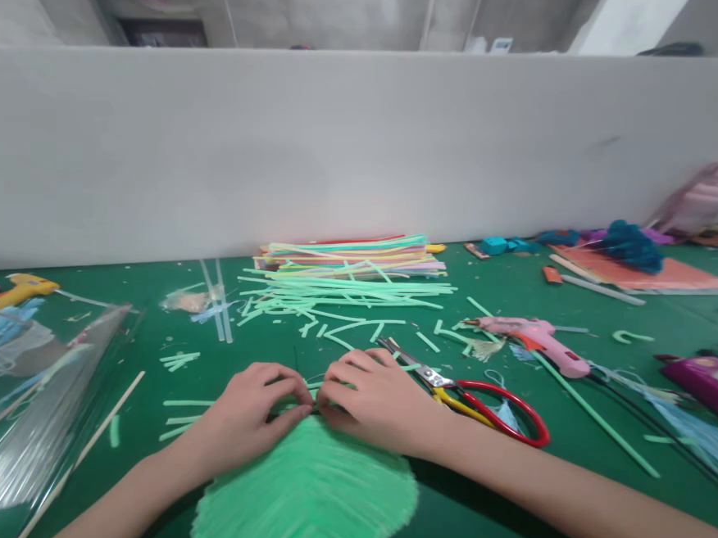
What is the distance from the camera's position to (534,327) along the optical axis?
0.386 metres

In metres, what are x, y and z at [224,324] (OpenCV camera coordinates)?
(-0.206, 0.112, 0.371)

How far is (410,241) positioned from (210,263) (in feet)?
1.355

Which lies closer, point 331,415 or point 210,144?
point 331,415

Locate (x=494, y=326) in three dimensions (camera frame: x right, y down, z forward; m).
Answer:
(0.188, 0.110, 0.387)

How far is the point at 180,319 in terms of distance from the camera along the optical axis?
373 millimetres

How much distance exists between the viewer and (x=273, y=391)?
0.755 ft

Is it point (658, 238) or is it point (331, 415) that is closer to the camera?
point (331, 415)

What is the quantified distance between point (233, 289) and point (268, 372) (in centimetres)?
25.2

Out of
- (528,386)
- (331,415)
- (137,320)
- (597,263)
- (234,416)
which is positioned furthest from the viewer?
(597,263)

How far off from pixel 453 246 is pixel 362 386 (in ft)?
1.677

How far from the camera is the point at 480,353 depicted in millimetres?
358

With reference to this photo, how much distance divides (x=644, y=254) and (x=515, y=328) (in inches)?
16.79

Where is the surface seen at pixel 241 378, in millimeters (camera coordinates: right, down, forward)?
(-126, 155, 256)

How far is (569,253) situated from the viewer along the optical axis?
65.2 centimetres

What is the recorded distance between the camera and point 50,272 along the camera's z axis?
1.520ft

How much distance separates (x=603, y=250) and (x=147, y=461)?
90.0 centimetres

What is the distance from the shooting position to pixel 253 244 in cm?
56.3

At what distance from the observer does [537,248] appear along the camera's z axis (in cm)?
66.7

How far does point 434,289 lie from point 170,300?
44.4 cm

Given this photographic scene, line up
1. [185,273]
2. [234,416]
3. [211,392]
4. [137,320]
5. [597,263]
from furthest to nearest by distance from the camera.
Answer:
[597,263] > [185,273] > [137,320] > [211,392] > [234,416]

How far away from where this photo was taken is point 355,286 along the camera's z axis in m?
0.446
